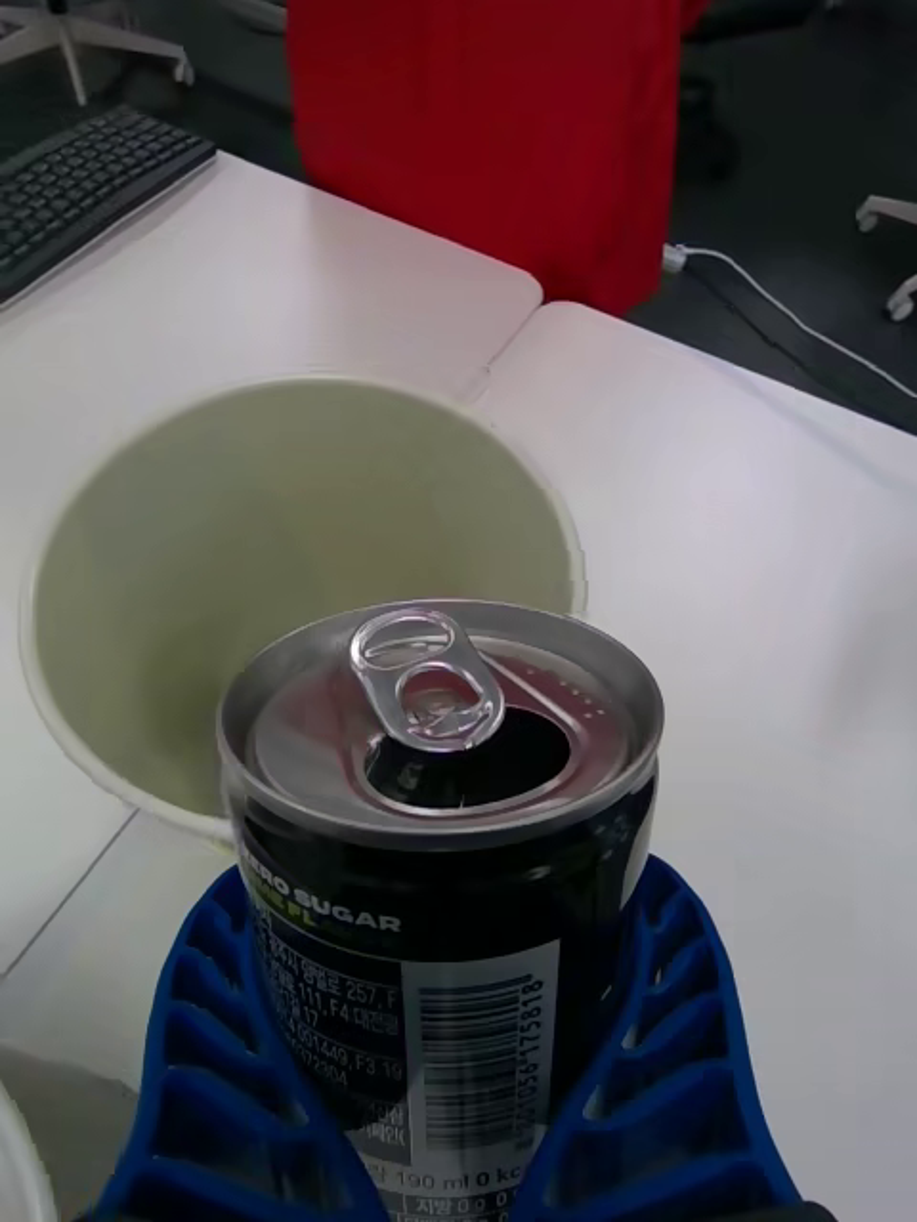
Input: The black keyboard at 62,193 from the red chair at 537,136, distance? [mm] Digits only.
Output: 469
